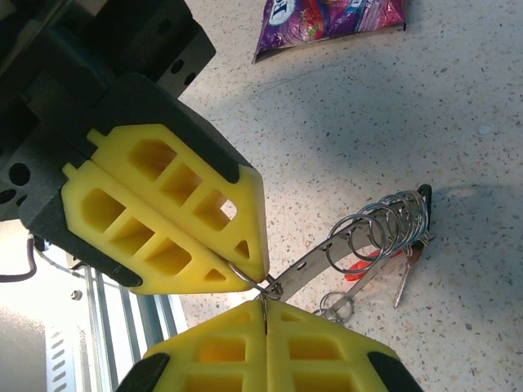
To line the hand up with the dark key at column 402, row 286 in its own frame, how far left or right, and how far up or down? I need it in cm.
right 9.2 centimetres and down 7.6 centimetres

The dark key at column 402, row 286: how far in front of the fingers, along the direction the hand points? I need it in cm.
9.9 centimetres

